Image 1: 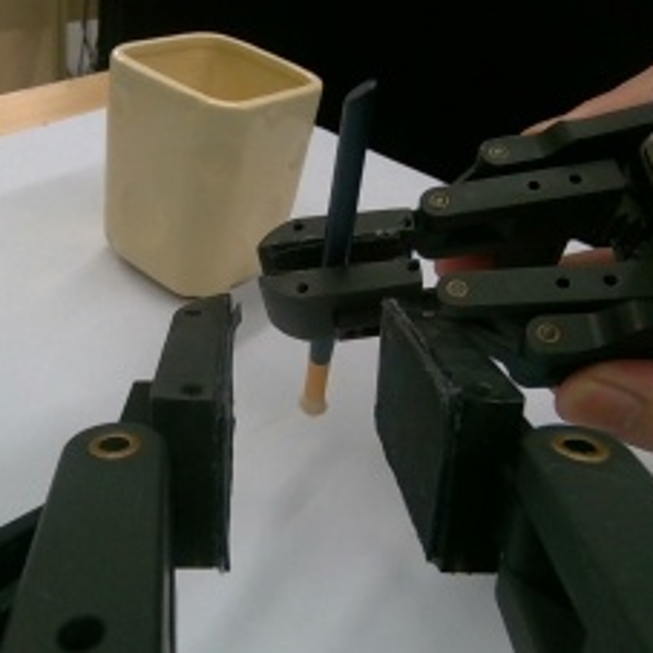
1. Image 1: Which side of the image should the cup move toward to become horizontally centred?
right
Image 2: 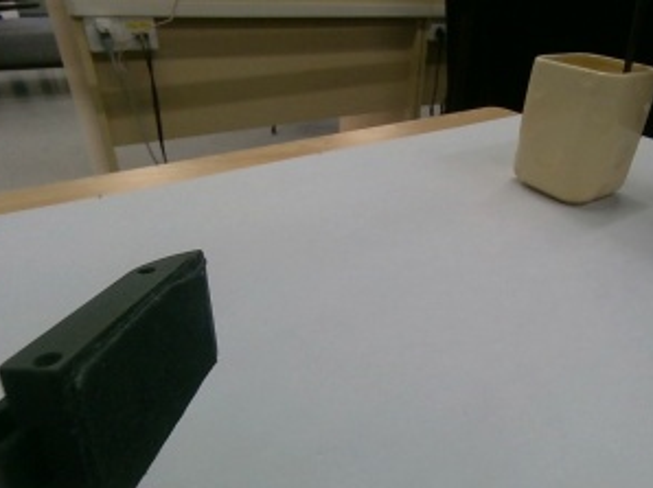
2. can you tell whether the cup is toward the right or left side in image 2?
right
